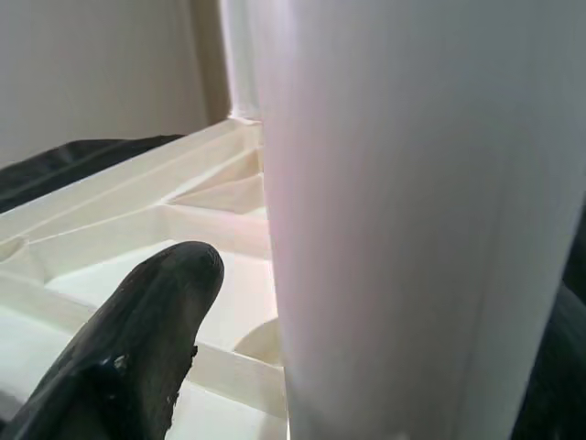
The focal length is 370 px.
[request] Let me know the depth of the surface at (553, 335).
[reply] 6.1 centimeters.
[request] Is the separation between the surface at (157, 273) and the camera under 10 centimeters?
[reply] Yes.
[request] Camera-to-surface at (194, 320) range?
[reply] 8.0 centimeters.
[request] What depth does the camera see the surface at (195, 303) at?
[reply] 8.0 centimeters.
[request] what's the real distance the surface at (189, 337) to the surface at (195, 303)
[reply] 0.7 centimeters.
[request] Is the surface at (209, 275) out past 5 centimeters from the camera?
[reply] Yes.
